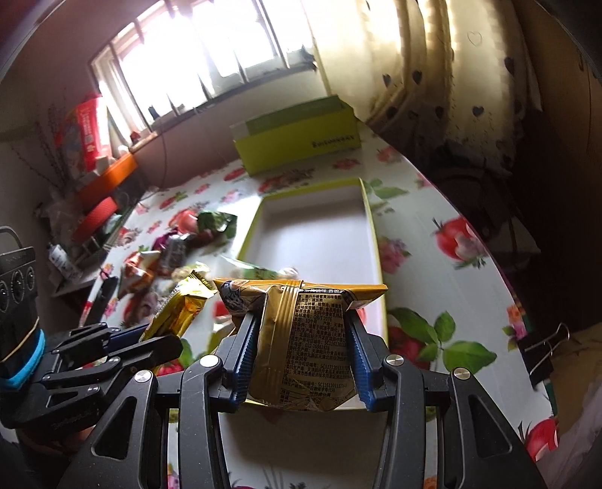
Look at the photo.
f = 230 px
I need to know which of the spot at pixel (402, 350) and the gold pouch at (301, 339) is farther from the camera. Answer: I'd go with the spot at pixel (402, 350).
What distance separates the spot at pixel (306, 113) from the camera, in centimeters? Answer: The spot at pixel (306, 113) sits about 41.6 cm away.
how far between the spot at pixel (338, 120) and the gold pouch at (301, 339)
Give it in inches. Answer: Roughly 18.4 in in a straight line.
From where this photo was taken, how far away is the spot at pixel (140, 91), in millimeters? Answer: Somewhere near 545 mm.
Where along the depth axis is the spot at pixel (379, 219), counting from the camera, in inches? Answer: Roughly 11.3 in.
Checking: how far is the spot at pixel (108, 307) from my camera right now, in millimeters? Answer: 344 mm from the camera.
